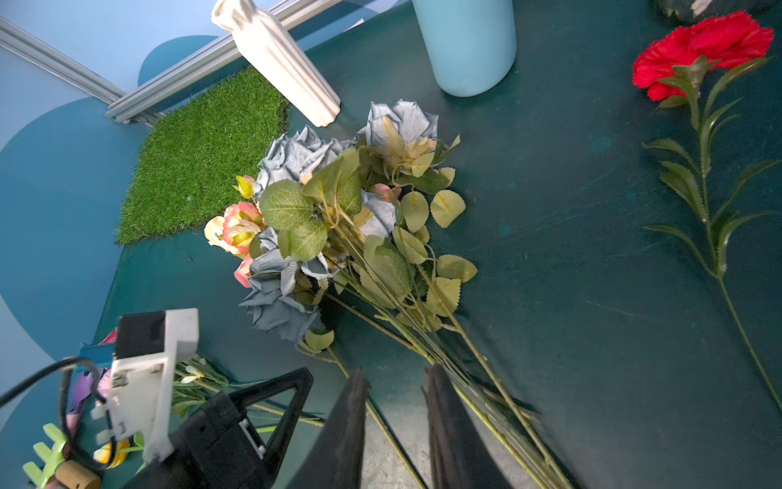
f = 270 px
In the wrist camera view, aligning the jaws with the blue vase takes a move of 7.3 centimeters right and 13.2 centimeters up.
The blue vase lies ahead of the gripper tips, along the gripper axis, by 25.7 centimeters.
The gap from the gripper tips to the red carnation is around 32.3 centimeters.
